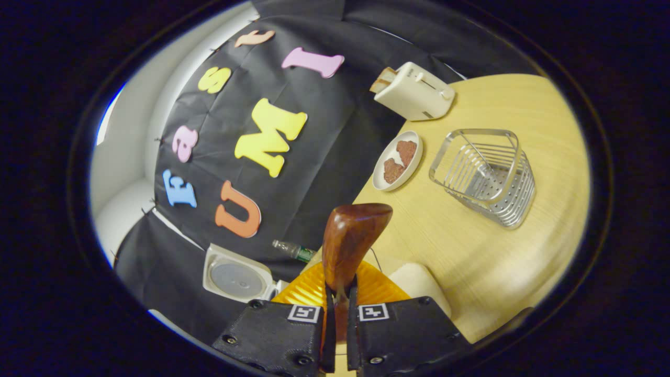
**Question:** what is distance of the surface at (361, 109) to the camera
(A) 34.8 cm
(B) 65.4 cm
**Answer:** B

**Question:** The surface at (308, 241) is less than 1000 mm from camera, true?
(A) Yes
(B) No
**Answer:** A

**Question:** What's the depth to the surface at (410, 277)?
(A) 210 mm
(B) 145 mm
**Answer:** A

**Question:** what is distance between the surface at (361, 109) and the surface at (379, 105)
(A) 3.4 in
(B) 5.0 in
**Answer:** A

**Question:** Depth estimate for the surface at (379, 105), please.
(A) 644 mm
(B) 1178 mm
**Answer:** A

